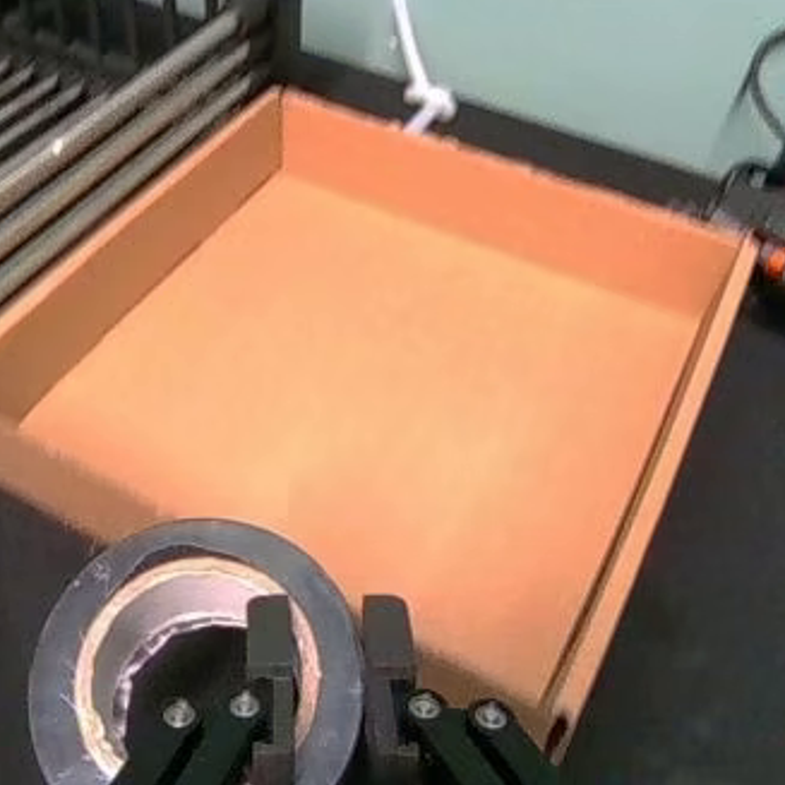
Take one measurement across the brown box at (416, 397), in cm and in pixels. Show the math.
Physical size ≈ 19.9 cm
Endpoints: (69, 257), (663, 498)
Apparent size = √((663 - 69)² + (498 - 257)²) = 641 px
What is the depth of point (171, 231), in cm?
36.2
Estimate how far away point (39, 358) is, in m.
0.316
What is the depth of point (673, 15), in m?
0.400
